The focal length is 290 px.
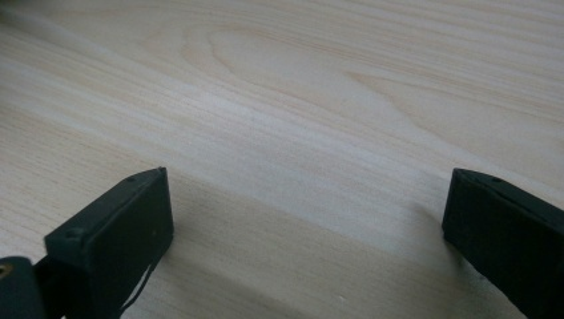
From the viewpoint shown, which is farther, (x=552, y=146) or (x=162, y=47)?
(x=162, y=47)

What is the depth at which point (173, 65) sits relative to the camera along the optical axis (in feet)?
0.44

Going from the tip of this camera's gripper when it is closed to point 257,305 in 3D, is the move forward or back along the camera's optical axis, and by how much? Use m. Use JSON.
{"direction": "back", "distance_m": 0.024}

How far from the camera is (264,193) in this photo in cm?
10.6

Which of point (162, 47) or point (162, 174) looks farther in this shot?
point (162, 47)

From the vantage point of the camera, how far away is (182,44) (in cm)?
14.0

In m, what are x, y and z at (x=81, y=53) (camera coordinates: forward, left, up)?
(0.138, 0.096, 0.052)

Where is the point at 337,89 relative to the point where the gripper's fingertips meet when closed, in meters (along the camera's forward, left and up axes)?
(0.015, -0.016, 0.039)

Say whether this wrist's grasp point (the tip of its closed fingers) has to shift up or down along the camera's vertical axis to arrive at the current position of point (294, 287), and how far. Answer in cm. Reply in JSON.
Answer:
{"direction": "down", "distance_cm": 3.2}

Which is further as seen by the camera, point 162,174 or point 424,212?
point 424,212

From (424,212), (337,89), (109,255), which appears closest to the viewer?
(109,255)

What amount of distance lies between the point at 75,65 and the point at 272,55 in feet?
0.30

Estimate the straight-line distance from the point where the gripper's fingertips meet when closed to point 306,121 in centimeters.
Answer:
2.6

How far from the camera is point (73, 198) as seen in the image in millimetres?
104

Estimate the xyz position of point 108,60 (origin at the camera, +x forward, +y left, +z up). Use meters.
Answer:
(0.136, 0.082, 0.048)

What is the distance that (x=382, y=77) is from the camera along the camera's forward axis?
13.1 centimetres

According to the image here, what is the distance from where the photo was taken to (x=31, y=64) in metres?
0.14

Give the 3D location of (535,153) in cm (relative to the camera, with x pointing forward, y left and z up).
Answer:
(11.3, -10.1, 0.3)

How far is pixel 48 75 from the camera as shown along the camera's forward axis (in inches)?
5.19

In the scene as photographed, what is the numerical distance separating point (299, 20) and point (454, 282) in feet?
0.43

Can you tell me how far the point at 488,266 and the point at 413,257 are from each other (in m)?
0.02

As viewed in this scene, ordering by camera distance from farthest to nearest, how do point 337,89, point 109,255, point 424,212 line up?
point 337,89, point 424,212, point 109,255

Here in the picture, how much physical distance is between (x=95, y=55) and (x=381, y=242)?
15.1 centimetres

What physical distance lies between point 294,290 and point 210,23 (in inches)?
5.16

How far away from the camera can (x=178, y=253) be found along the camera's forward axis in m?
0.10

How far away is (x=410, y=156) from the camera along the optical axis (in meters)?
0.11
